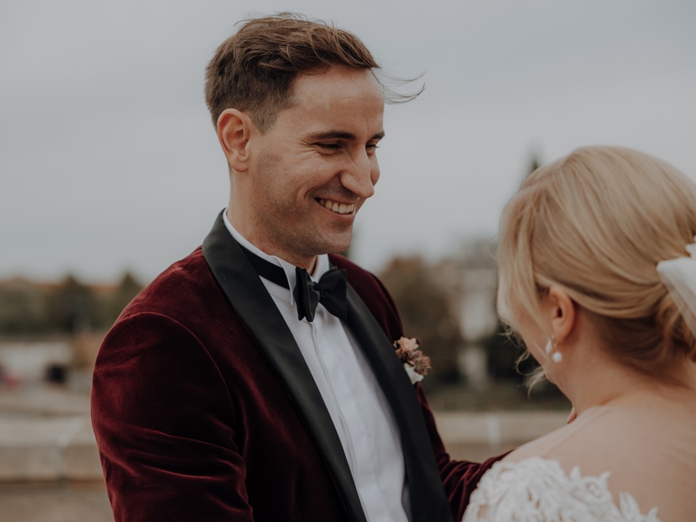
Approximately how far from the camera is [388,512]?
7.46ft

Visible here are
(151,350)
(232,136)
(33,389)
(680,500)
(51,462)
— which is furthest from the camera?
(33,389)

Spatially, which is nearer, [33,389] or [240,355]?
[240,355]

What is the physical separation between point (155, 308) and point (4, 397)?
2330 inches

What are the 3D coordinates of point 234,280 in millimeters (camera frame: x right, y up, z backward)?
(-342, -57, -2226)

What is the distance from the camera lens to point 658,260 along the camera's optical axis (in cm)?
160

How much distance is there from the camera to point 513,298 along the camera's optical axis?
1779 millimetres

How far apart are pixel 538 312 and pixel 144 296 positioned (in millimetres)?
1106

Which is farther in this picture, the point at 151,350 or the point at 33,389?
the point at 33,389

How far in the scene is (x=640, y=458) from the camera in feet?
5.05

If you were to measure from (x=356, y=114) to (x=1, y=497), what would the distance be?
2683 millimetres

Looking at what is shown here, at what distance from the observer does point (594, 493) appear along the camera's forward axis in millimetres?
1498

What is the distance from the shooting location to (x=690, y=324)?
1.58m

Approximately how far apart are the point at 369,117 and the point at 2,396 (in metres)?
59.6

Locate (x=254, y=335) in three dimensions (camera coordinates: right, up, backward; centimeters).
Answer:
(-27, -21, -213)

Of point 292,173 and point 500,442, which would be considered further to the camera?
point 500,442

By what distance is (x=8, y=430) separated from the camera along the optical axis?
4.04 meters

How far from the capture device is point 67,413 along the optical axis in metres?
45.6

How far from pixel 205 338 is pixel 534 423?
2453 millimetres

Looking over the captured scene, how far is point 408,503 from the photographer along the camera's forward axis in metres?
2.37

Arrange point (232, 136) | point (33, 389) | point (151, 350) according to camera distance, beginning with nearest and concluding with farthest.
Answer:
point (151, 350) < point (232, 136) < point (33, 389)

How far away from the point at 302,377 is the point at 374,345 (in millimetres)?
442

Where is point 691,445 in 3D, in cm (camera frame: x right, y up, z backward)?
(73, -39, -158)
